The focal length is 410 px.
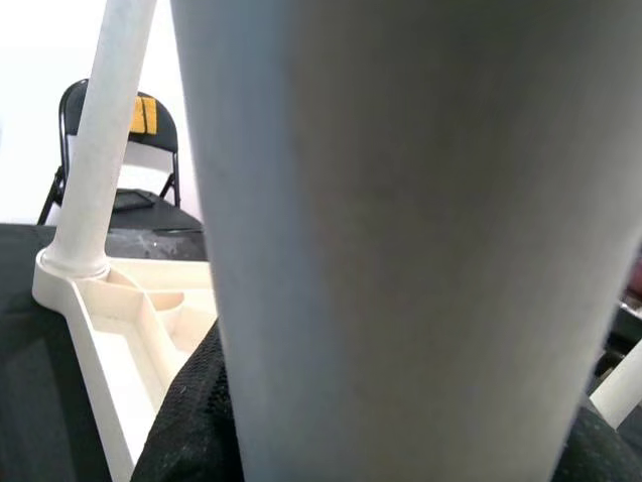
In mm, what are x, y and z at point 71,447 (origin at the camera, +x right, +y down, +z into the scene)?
(-150, 124, 245)

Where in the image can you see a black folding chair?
(153,214)

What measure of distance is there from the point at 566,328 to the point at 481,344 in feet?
0.039

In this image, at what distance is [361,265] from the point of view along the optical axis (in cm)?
4.6

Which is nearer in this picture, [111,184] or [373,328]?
[373,328]

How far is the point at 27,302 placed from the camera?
1.074ft

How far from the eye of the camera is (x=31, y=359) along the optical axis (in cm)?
28.4

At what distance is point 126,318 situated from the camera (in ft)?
1.097

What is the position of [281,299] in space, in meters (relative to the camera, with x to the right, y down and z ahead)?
(-0.005, 0.007, 0.050)

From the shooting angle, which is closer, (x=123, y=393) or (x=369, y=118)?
(x=369, y=118)

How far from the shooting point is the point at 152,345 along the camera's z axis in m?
0.314

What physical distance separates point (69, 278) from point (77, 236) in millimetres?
36

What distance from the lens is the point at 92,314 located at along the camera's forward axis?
1.080 feet

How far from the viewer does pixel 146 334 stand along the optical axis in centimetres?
32.2

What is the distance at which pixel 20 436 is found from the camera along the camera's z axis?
0.239 metres

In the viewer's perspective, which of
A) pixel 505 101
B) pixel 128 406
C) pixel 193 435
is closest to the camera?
pixel 505 101

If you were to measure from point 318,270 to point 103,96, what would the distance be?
1.086ft

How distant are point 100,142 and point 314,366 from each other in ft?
1.096
